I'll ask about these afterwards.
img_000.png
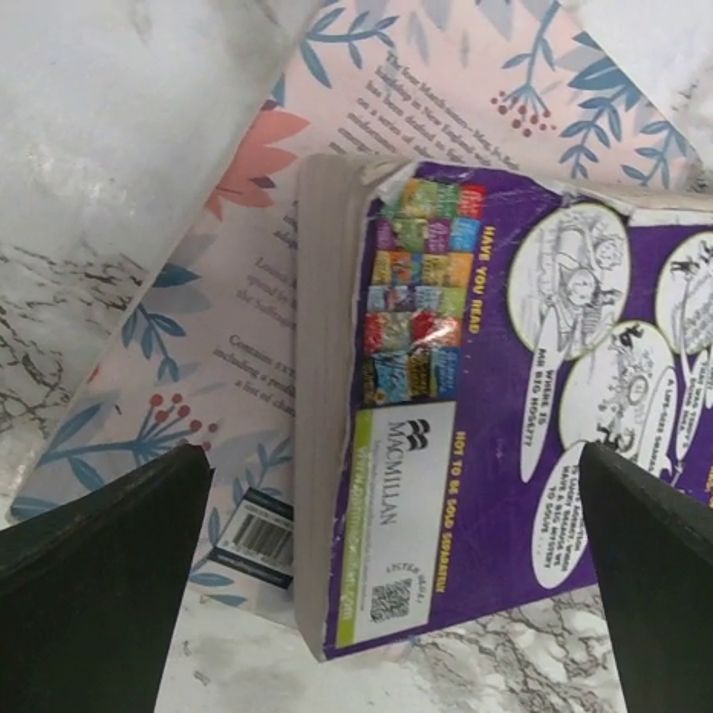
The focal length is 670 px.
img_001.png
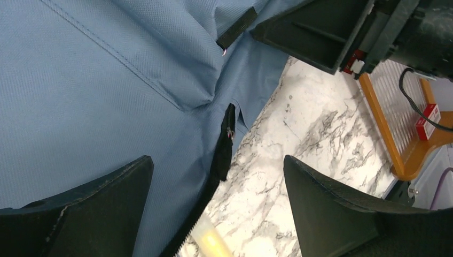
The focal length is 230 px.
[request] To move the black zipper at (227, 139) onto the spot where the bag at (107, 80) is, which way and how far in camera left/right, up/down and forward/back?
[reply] 0.082 m to the left; 0.041 m up; 0.033 m back.
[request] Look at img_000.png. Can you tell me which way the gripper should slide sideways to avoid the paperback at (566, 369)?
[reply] Left.
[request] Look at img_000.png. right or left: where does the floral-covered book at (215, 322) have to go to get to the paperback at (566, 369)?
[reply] Right.
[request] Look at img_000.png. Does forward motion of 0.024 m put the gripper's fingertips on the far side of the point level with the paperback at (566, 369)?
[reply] No.
